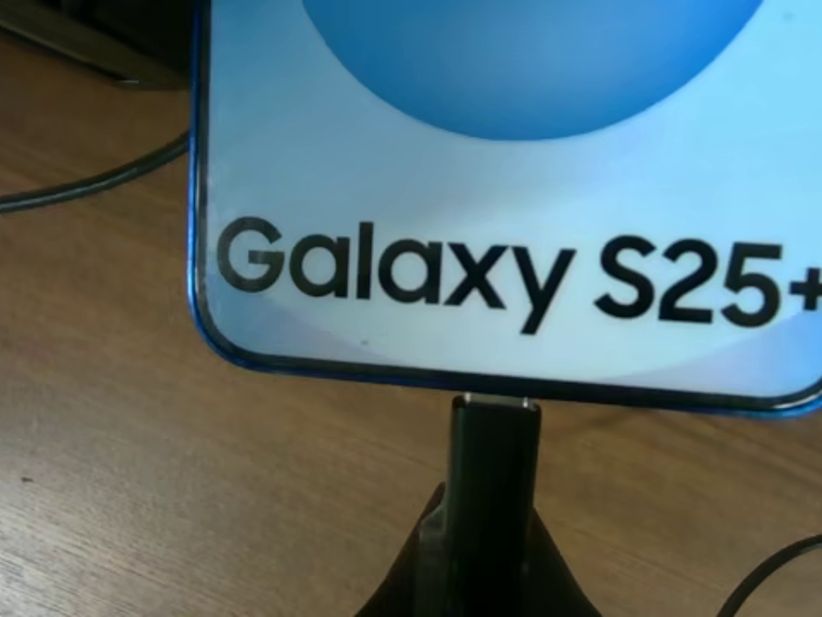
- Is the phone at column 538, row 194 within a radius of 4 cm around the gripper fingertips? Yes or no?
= No
